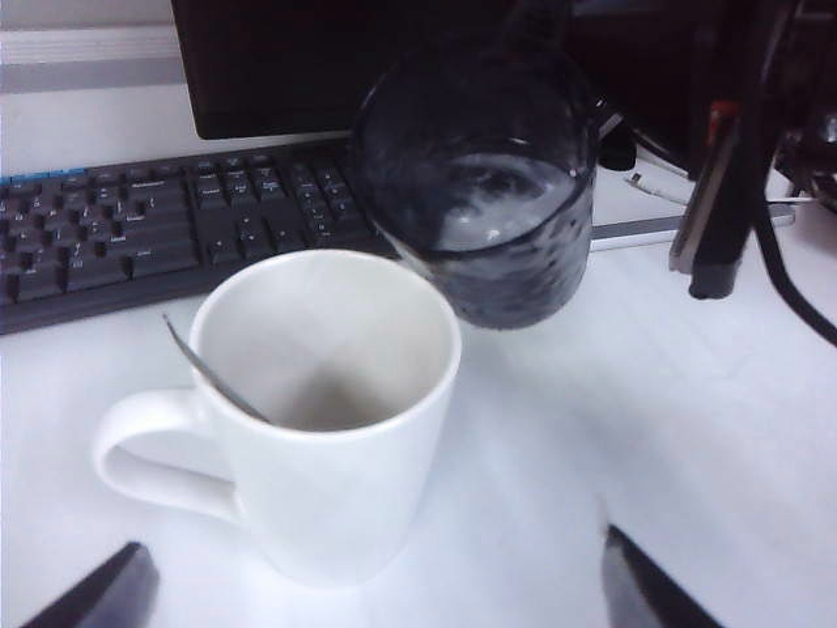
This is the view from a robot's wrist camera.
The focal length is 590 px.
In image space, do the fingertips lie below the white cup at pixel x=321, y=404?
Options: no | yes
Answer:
yes
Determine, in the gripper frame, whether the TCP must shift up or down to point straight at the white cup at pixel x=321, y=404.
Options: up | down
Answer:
down
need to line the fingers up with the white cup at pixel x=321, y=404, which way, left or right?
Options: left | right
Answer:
left
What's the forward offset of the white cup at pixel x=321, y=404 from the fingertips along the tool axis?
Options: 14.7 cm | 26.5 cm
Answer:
14.7 cm
